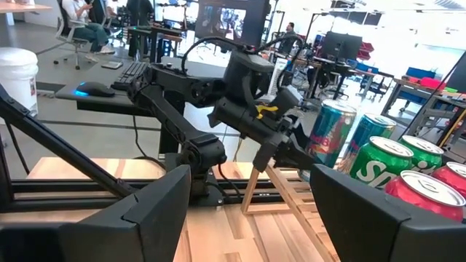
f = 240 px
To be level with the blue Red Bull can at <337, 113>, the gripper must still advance 24.9 centimetres.
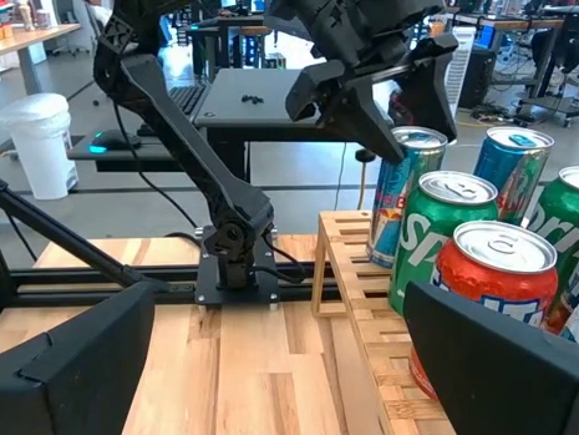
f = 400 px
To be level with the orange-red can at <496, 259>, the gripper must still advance 10.6 centimetres.
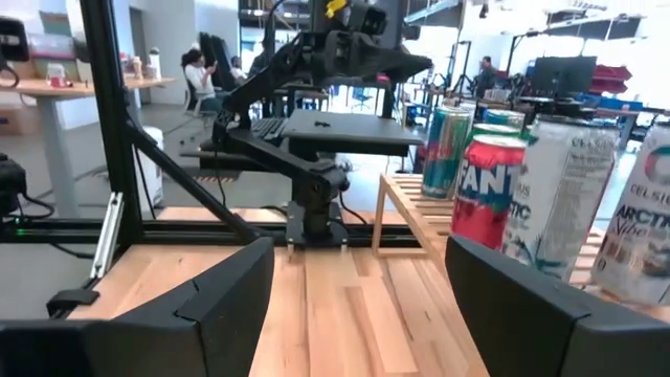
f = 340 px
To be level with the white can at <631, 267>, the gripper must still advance 15.5 centimetres.
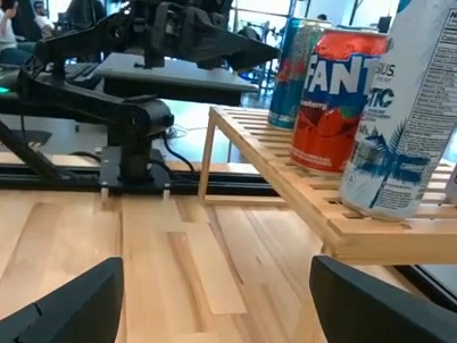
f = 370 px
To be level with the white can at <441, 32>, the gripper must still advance 14.1 centimetres.
